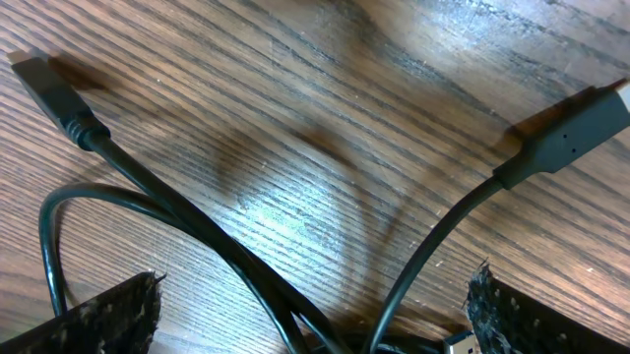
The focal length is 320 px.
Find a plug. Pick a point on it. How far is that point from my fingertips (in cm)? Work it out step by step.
Where the fingertips would meet: pixel (313, 290), depth ~ 9.5 cm
Plug: pixel (585, 128), depth ~ 8.7 cm
Forward = object depth - fingertip depth = 8.7 - 9.5 = -0.8 cm
Right of the fingertips ~ 7.5 cm
Down from the fingertips ~ -4.7 cm
Total distance = sqrt(forward**2 + right**2 + down**2) = sqrt((-0.8)**2 + 7.5**2 + (-4.7)**2) = 8.9 cm
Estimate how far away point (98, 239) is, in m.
0.137
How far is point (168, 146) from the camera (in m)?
0.112
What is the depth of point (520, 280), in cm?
11.4
